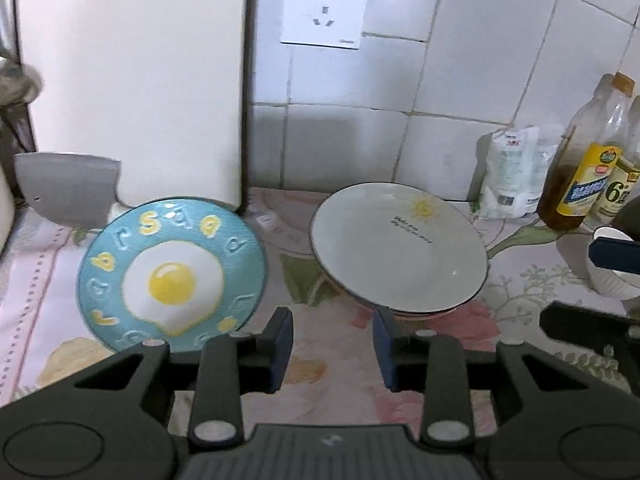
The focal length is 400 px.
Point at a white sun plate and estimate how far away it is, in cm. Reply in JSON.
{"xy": [399, 247], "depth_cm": 44.9}
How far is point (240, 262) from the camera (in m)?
0.41
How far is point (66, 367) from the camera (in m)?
0.30
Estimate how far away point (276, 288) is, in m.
0.42
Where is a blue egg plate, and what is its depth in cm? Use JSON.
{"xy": [172, 281], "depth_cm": 39.0}
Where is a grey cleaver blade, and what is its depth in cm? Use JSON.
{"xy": [67, 185], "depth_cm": 40.7}
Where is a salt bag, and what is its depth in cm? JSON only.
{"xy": [514, 178], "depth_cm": 49.5}
